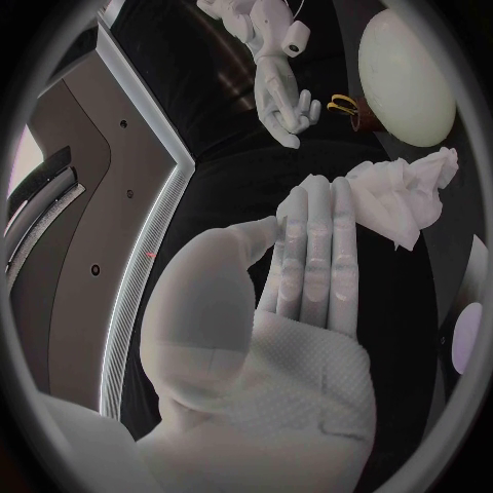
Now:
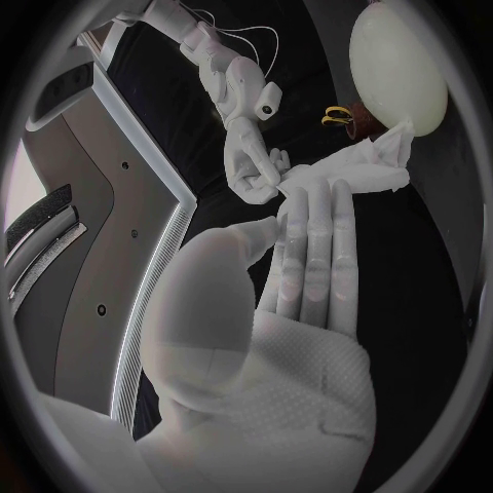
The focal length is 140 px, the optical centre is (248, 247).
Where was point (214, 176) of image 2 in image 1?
[214, 141]
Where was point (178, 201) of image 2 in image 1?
[175, 163]
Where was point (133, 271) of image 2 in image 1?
[127, 232]
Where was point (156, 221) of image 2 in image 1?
[153, 182]
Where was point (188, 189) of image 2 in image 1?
[187, 152]
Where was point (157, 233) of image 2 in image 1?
[153, 194]
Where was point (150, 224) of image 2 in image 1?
[146, 185]
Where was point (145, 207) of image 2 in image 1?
[142, 168]
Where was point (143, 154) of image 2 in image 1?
[142, 113]
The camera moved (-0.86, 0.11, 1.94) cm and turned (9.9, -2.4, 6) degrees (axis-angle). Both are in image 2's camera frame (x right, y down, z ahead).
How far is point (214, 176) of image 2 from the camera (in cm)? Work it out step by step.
Match in image 1: (214, 141)
Lens distortion: too large to triangulate
Depth by eye ≈ 133.1 cm
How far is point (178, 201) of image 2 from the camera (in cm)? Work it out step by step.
Match in image 1: (175, 163)
Lens distortion: too large to triangulate
Depth by eye ≈ 137.8 cm
